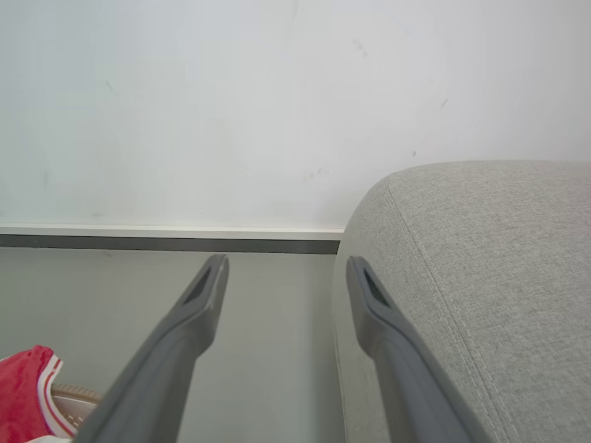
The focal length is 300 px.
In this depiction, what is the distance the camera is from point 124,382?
60 mm

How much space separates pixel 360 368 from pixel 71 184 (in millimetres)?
687

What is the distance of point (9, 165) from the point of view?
0.61 meters

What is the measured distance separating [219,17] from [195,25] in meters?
0.04

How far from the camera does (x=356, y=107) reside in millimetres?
543

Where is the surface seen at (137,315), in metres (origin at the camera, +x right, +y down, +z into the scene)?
(-0.308, 0.183, 0.564)

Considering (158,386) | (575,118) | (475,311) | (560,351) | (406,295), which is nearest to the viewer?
(158,386)

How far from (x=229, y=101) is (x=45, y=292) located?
55.4 centimetres

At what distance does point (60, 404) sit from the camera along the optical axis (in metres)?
0.30

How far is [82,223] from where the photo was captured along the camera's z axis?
687 mm

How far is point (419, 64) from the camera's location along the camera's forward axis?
1.652ft

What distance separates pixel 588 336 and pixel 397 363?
0.15 meters

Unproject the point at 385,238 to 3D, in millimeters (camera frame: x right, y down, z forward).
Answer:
(83, 16, 279)

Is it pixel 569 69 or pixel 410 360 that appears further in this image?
pixel 569 69

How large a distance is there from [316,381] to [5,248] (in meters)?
0.83

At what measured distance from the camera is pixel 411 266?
9.20 inches

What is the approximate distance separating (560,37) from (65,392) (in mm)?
839

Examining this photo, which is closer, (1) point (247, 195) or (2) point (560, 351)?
(2) point (560, 351)

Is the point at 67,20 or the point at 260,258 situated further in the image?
the point at 260,258

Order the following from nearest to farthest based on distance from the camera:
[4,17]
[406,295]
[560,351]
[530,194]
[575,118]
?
[560,351] → [406,295] → [530,194] → [4,17] → [575,118]

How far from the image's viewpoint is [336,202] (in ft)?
2.12

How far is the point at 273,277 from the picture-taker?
2.169ft

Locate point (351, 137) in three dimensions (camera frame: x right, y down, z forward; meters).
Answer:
(0.102, -0.155, 0.572)
